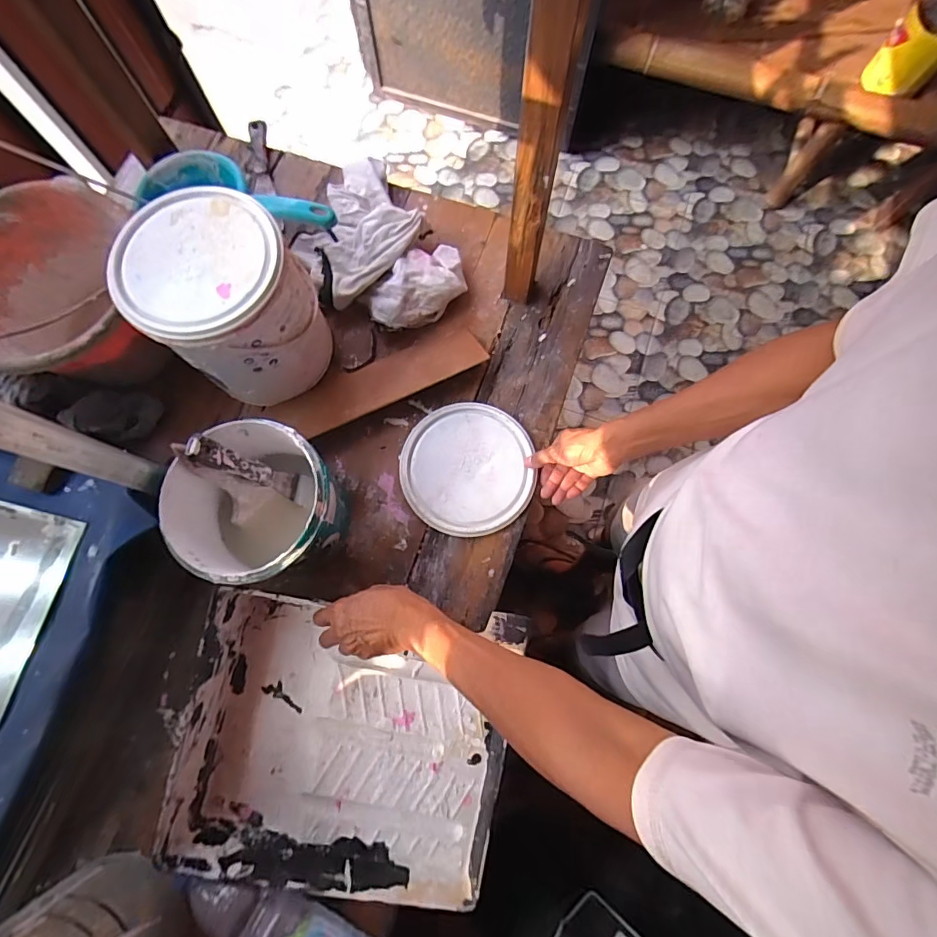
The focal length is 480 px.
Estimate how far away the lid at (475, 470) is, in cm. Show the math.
Endpoints: (398, 477), (535, 477)
Real size ~ 18.7 cm
Apparent size = 535 - 398 = 137 px
Distance = focal length * real size / apparent size = 480 * 18.7 / 137 = 65.5 cm
